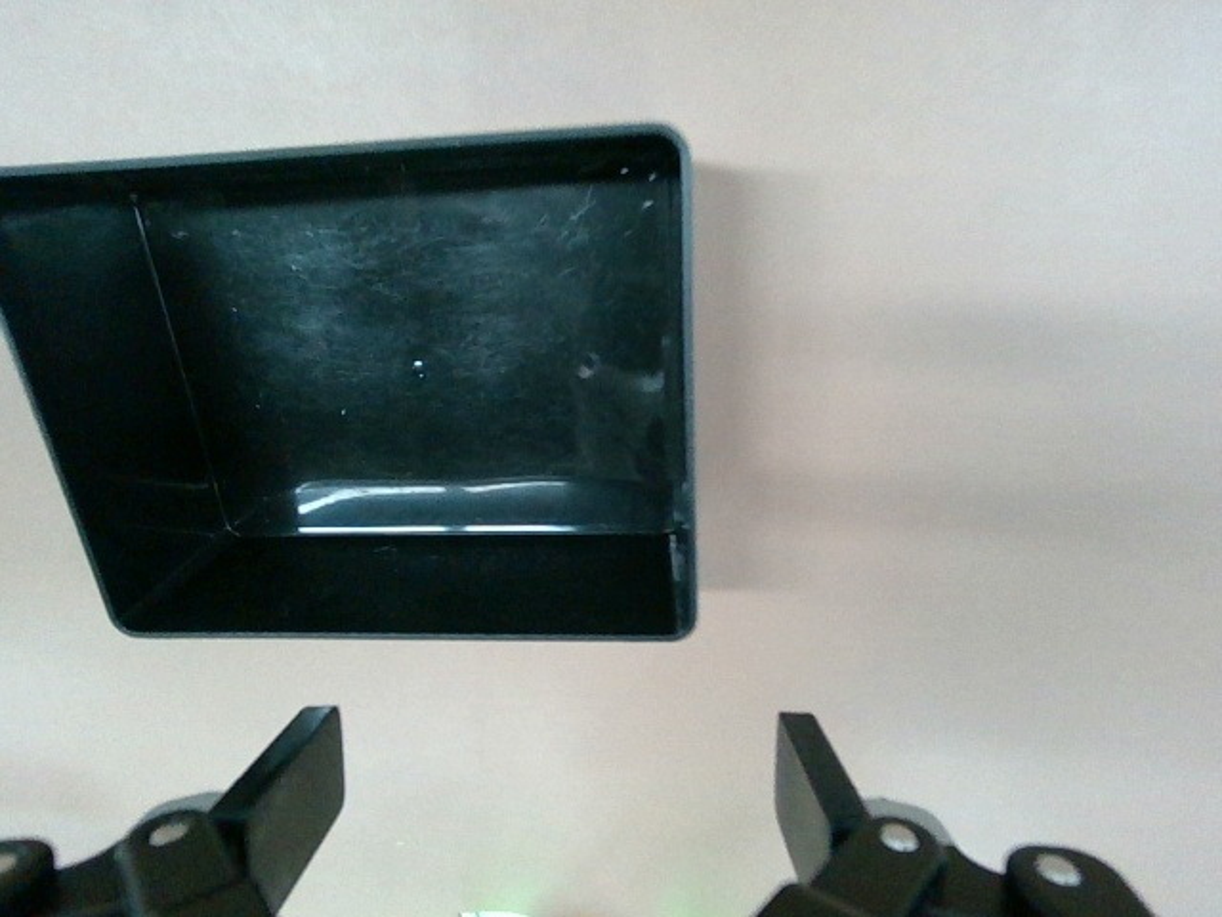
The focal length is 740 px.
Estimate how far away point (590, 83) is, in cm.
36.9
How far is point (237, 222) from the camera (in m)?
0.39
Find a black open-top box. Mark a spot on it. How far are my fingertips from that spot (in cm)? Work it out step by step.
Where the fingertips would meet: pixel (567, 730), depth ≈ 16.4 cm
Black open-top box: pixel (354, 390), depth ≈ 43.5 cm
Ahead = object depth - fingertip depth = 43.5 - 16.4 = 27.1 cm
Right of the fingertips ≈ -14.3 cm
Down from the fingertips ≈ -10.1 cm
Straight-line distance = sqrt(ahead^2 + right^2 + down^2) = sqrt(27.1^2 + (-14.3)^2 + (-10.1)^2) = 32.3 cm
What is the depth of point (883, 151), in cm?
36.8
